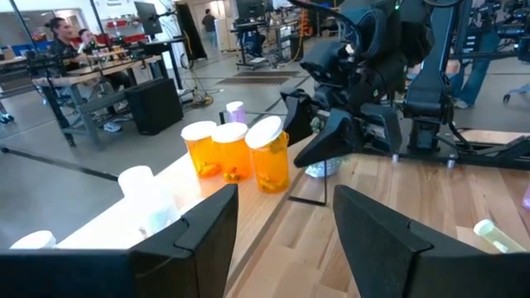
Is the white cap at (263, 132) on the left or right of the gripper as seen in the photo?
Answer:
left
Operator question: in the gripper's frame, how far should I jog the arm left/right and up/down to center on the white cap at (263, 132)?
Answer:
left: 14 mm / down: 30 mm
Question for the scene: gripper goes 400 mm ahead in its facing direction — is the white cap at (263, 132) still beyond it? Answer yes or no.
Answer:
no
